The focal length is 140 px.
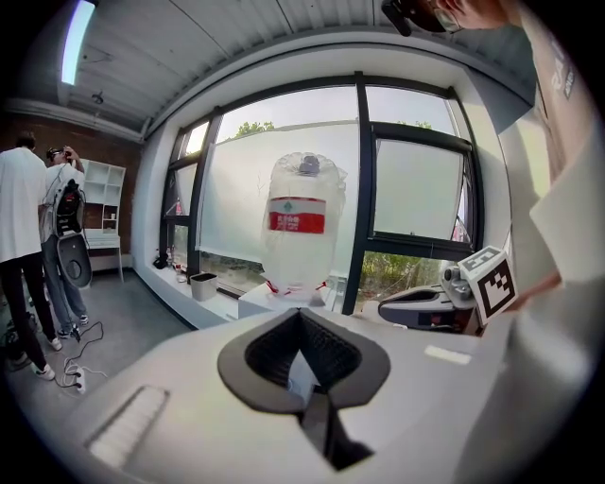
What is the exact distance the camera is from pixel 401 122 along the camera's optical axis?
0.796m

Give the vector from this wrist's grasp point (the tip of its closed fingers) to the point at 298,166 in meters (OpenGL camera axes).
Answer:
(-0.018, 0.264, -0.269)

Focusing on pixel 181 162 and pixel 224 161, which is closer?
pixel 224 161

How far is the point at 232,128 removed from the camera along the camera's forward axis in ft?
4.251

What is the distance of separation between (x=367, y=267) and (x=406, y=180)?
706 mm

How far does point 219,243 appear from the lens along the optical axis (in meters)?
1.345

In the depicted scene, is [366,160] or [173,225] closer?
[366,160]

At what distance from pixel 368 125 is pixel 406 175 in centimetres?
45.7

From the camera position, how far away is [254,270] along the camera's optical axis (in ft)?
4.198

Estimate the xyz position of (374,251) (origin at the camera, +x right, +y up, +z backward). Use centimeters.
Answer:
(47.0, -7.3, -85.7)

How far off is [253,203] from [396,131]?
1276 mm

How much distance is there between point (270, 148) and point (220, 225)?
88.6cm

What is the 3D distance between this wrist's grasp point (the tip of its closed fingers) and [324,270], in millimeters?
353

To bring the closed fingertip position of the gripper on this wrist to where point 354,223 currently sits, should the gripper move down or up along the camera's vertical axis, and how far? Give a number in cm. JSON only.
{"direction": "up", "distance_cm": 17.2}

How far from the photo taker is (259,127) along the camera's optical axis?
118.2cm

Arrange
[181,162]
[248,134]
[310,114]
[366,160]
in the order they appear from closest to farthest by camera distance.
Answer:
[366,160] < [310,114] < [248,134] < [181,162]

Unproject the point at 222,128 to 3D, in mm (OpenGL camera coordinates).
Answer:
(-970, 1382, -1342)

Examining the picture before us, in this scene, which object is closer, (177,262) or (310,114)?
(310,114)

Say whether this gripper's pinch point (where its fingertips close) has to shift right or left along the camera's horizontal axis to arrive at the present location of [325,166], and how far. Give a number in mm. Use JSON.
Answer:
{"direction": "right", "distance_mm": 62}

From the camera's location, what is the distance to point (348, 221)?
96.1cm

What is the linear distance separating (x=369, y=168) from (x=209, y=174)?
1616 millimetres

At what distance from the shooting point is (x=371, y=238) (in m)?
0.853

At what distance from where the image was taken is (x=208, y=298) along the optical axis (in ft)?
3.625

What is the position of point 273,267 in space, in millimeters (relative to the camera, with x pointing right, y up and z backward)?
(-80, -76, -398)

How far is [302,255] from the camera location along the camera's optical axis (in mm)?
399

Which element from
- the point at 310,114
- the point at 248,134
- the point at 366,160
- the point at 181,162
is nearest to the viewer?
the point at 366,160

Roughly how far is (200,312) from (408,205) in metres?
1.840
